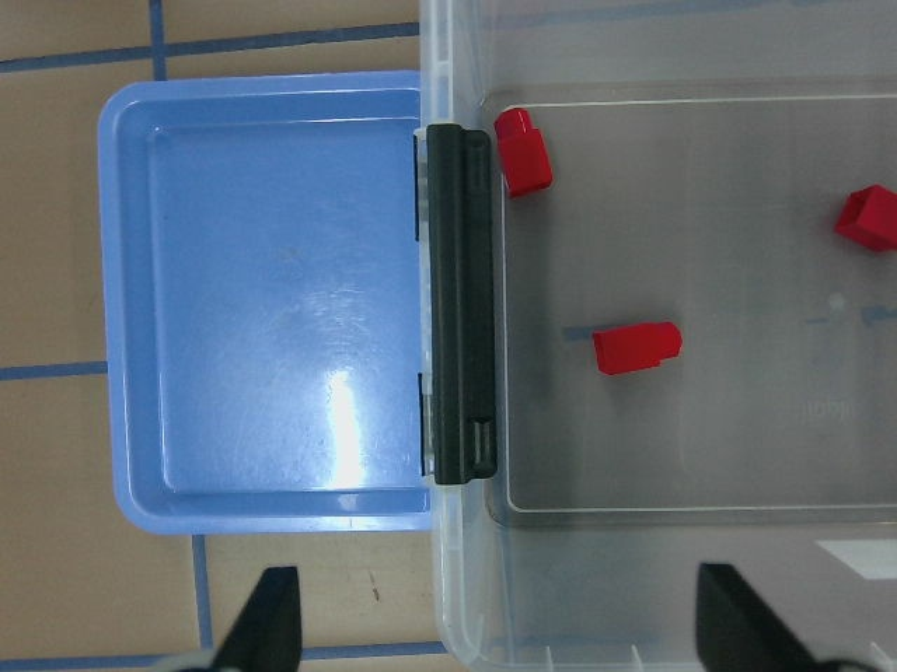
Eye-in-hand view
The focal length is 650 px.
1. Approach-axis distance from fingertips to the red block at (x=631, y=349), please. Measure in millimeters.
About 302 millimeters.
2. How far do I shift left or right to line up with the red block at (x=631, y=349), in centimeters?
11.4 centimeters to the right.
